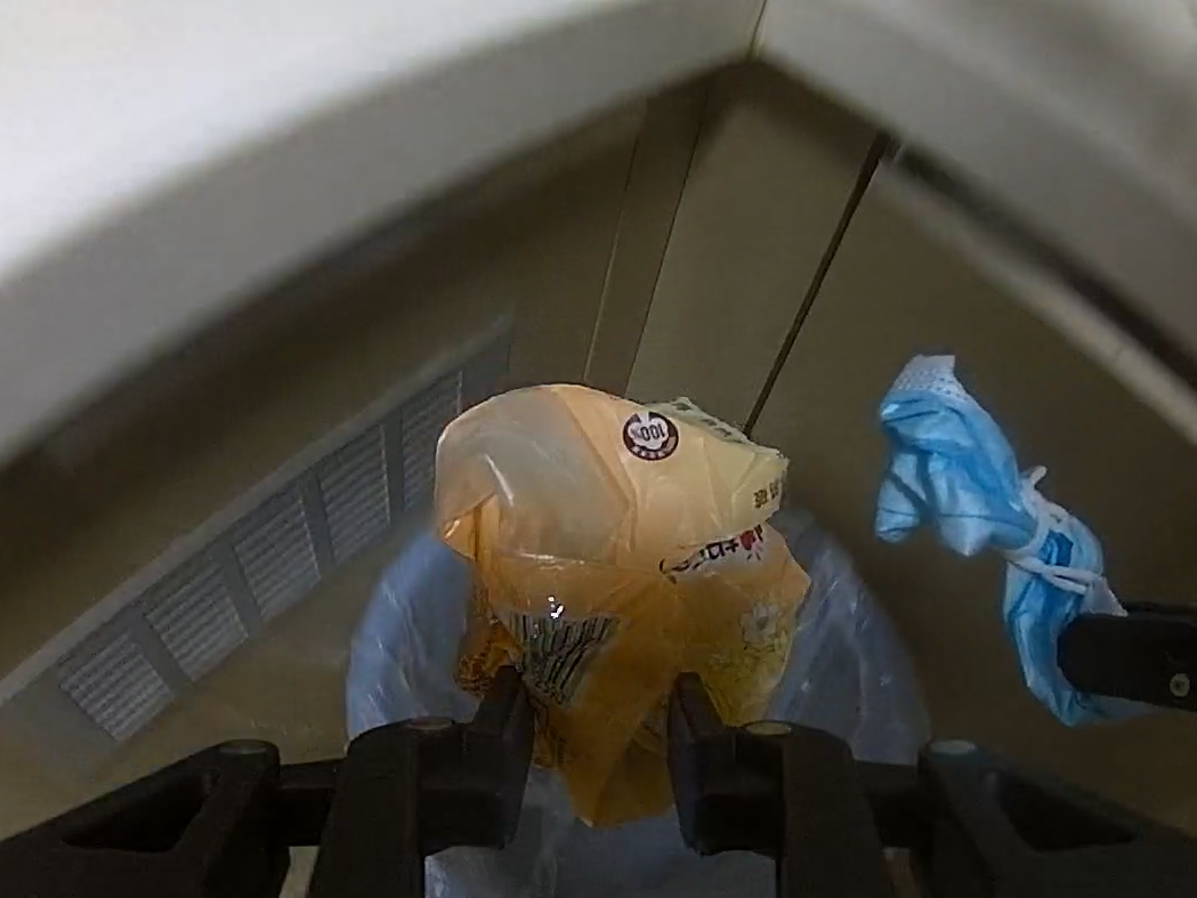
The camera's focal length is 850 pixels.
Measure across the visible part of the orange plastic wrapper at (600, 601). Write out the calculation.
Actual span ≈ 6.7 cm
Edges: (468, 620), (805, 574)
Apparent span = √((805 - 468)² + (620 - 574)²) = 340 px
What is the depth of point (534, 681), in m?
0.143
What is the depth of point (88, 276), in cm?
12.7
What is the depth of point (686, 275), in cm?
38.1
